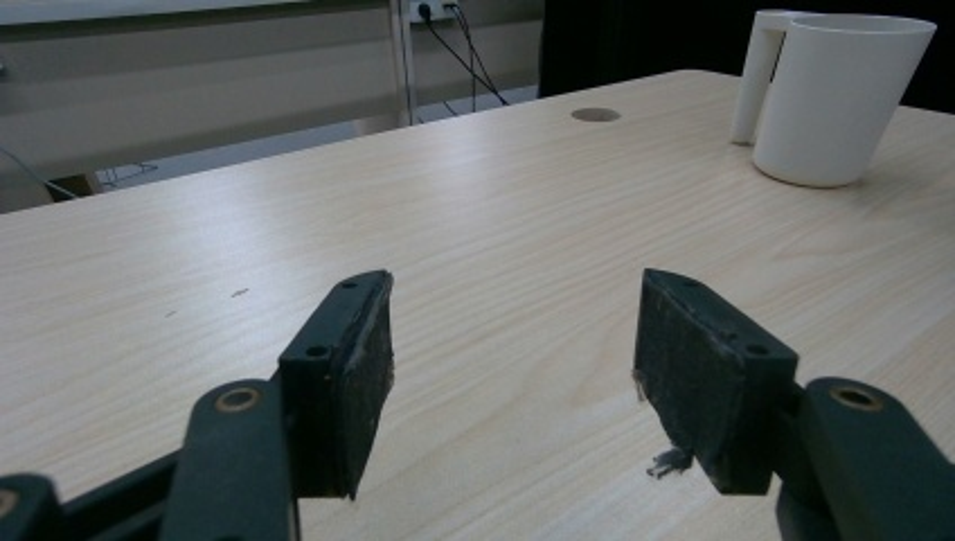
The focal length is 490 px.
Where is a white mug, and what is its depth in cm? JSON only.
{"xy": [848, 57], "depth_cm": 28.3}
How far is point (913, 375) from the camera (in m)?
0.189
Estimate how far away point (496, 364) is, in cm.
20.2
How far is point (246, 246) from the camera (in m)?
0.289
